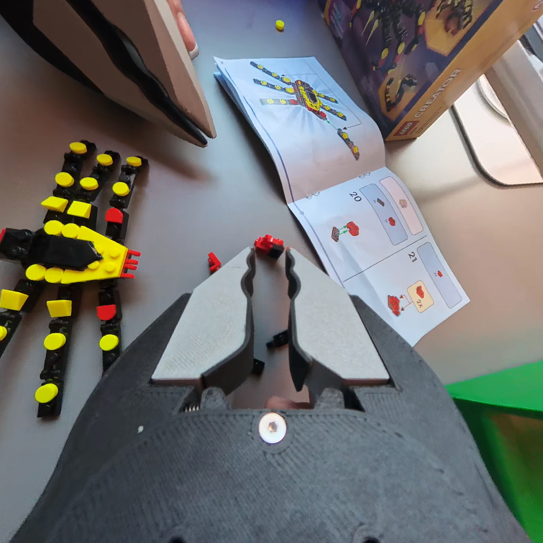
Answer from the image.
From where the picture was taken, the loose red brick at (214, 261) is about 14cm away.
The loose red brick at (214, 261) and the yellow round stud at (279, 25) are 24cm apart.
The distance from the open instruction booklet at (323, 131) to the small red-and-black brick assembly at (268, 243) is 10cm.
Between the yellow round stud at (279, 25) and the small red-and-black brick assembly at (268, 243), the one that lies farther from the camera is the yellow round stud.
